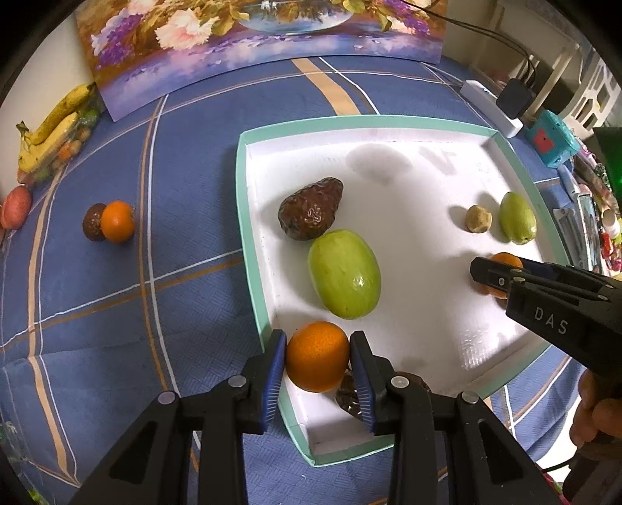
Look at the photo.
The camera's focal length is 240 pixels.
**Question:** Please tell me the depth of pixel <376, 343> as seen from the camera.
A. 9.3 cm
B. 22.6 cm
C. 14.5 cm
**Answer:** C. 14.5 cm

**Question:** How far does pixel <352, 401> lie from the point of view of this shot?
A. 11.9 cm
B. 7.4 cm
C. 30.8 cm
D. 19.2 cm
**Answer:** A. 11.9 cm

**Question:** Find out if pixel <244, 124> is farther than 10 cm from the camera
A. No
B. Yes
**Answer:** B. Yes

